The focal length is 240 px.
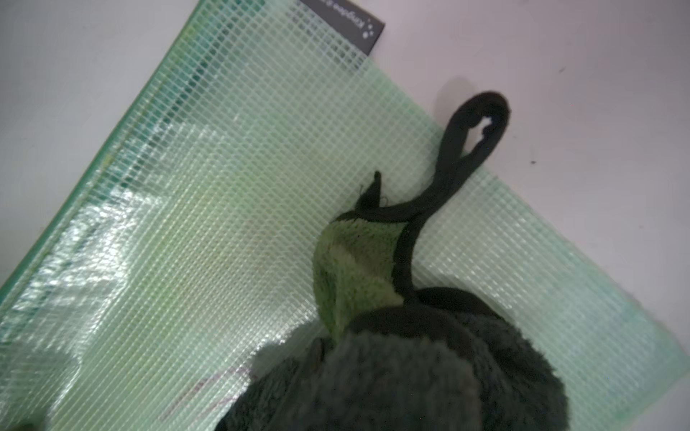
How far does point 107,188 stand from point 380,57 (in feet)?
0.44

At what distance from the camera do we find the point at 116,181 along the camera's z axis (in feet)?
0.36

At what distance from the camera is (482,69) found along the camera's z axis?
106 millimetres

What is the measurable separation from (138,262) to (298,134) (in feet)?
0.31

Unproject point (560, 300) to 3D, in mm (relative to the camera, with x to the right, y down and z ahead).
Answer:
(101, 37, 112)

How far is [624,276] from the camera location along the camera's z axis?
0.11 m

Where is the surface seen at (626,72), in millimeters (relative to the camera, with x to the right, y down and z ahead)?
(124, -58, 105)

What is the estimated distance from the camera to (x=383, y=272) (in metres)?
0.10

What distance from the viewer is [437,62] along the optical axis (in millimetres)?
106

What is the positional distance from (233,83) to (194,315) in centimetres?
10.1

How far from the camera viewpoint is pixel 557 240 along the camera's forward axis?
0.11 metres

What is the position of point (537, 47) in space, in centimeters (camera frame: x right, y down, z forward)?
(8.5, -6.8, 10.5)

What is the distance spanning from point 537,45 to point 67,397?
0.889 feet

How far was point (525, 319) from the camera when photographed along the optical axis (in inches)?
4.46

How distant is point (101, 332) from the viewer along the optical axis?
116mm

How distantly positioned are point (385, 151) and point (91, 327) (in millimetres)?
160

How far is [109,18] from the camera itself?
0.345 ft
